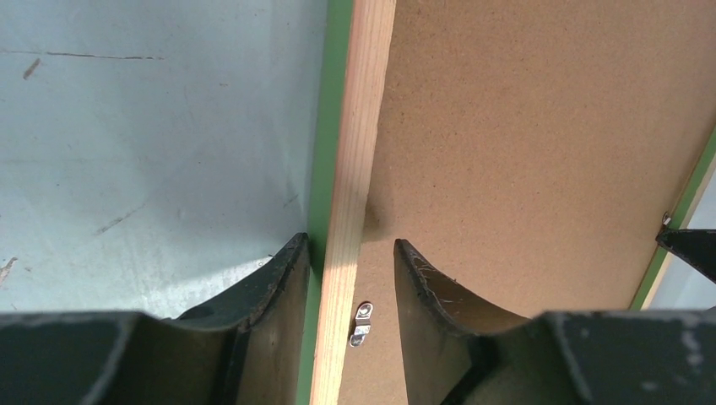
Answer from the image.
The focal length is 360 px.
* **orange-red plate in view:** N
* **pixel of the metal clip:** (362,324)
